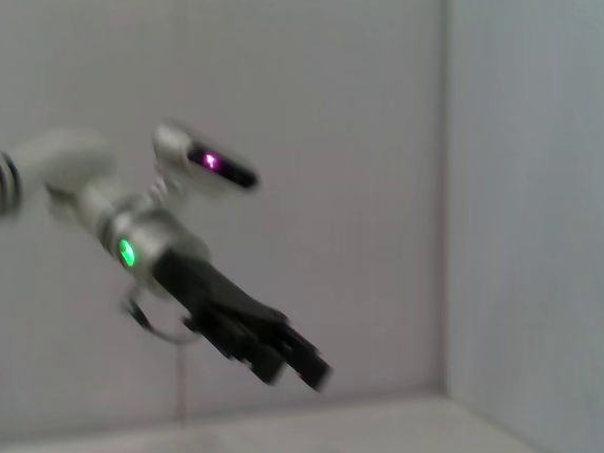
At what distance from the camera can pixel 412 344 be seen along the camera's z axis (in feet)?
3.127

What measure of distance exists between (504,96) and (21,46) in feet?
1.925

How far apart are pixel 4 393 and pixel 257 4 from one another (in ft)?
1.904

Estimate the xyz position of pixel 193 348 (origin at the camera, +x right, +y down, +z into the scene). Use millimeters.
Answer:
(-143, 162, 846)

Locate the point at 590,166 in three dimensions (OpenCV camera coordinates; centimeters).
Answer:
(29.6, -6.2, 65.1)

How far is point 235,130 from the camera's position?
0.842 meters

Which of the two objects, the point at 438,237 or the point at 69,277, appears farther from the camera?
the point at 438,237

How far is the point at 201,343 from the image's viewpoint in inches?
33.45

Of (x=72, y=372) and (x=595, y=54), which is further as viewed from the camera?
(x=72, y=372)

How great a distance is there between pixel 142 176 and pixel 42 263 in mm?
158

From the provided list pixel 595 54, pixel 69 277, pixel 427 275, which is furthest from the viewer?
pixel 427 275

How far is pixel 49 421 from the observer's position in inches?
31.39

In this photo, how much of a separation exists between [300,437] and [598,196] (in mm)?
446

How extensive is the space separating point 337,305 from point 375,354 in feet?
0.325

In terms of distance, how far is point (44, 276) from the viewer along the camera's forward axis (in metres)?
0.781

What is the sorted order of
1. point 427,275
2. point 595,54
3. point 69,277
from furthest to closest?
1. point 427,275
2. point 69,277
3. point 595,54

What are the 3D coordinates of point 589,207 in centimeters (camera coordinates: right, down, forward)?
(29.5, -2.0, 65.2)

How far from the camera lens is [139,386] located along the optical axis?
0.828 m

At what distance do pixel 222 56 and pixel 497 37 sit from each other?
353 mm

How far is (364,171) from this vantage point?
0.905m

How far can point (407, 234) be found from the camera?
935 mm

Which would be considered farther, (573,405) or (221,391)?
(221,391)

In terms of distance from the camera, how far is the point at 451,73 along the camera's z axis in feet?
2.999
